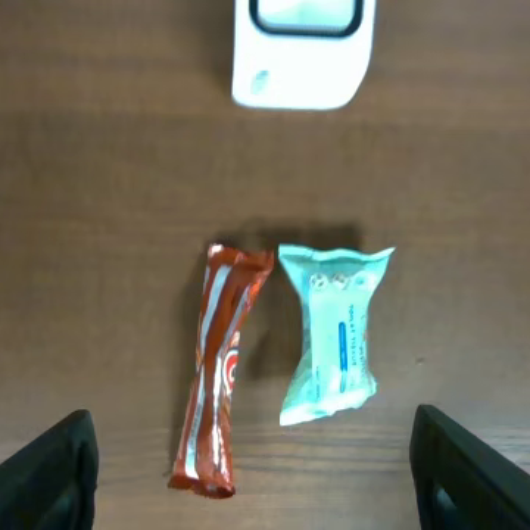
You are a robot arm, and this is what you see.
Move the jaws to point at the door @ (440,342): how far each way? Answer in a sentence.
I don't see a door.
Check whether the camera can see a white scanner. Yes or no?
yes
